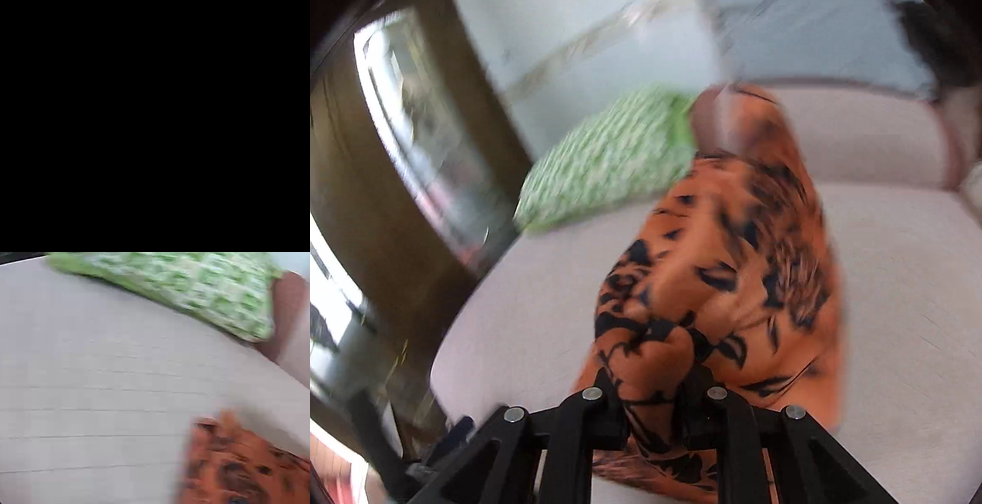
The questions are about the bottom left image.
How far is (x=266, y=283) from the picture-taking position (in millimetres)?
578

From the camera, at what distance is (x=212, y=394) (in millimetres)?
383

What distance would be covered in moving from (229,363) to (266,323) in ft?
0.58

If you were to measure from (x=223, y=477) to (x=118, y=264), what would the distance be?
0.47 meters

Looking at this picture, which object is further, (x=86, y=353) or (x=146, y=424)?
(x=86, y=353)

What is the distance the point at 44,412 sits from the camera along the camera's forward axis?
0.782 ft

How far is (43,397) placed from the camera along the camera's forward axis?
0.833 feet

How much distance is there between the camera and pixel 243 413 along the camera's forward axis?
14.94 inches

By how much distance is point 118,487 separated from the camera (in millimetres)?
207

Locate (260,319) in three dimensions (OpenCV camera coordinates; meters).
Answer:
(0.228, -0.129, 0.583)

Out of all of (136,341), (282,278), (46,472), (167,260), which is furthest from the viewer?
(282,278)

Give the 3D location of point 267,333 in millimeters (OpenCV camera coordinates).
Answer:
(249, -102, 600)

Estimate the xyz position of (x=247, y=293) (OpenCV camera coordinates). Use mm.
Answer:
(196, -178, 565)

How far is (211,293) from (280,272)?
372 millimetres

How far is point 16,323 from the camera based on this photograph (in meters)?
0.35

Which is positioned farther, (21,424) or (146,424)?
(146,424)

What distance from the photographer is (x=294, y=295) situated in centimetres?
70.8

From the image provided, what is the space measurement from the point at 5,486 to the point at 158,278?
1.614 feet

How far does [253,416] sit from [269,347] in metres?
0.39

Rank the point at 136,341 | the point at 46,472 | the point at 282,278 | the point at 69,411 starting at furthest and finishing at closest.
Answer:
the point at 282,278
the point at 136,341
the point at 69,411
the point at 46,472

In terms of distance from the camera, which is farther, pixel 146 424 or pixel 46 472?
pixel 146 424

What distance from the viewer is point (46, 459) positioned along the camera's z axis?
0.20 metres

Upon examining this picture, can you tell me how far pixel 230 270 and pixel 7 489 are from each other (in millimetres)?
557
